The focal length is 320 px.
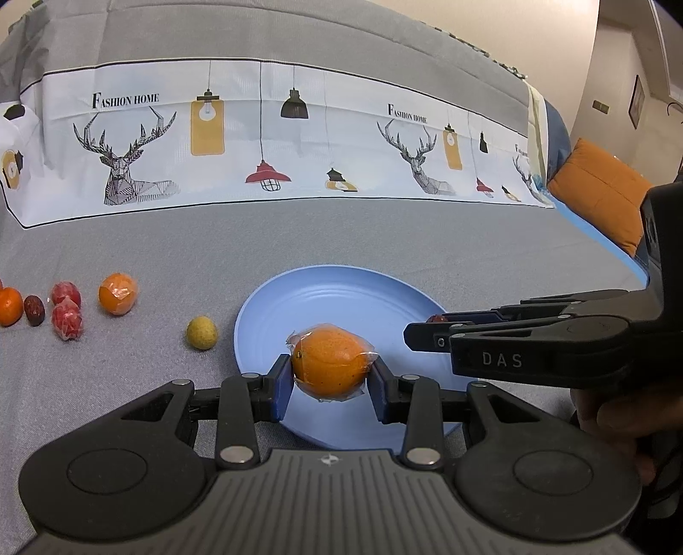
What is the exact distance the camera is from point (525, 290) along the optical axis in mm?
425

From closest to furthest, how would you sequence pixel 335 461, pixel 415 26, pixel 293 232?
pixel 335 461
pixel 293 232
pixel 415 26

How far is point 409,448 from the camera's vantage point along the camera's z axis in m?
0.063

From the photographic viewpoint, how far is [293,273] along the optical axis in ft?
0.984

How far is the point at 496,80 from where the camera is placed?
2.632 ft

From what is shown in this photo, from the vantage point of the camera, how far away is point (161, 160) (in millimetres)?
445

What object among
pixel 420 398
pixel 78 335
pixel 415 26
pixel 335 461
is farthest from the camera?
pixel 415 26

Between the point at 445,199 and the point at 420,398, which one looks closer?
the point at 420,398

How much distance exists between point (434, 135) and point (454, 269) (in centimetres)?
48.5

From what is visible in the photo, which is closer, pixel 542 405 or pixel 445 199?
pixel 542 405

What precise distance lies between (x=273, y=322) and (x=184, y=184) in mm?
326

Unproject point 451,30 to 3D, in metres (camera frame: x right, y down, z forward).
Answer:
(0.403, -0.867, 0.759)

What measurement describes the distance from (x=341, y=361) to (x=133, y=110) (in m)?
0.558

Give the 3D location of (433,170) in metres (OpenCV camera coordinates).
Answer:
(0.250, -0.287, 0.724)

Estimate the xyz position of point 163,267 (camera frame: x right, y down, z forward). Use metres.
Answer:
(-0.182, -0.020, 0.307)

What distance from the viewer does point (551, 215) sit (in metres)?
0.888

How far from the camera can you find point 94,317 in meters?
0.228

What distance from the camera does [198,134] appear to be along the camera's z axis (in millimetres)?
472

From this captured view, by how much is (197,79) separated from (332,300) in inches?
18.77

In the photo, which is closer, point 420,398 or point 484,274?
point 420,398

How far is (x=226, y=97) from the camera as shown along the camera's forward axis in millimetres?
481

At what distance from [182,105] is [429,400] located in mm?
585

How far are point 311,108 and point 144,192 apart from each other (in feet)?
1.167
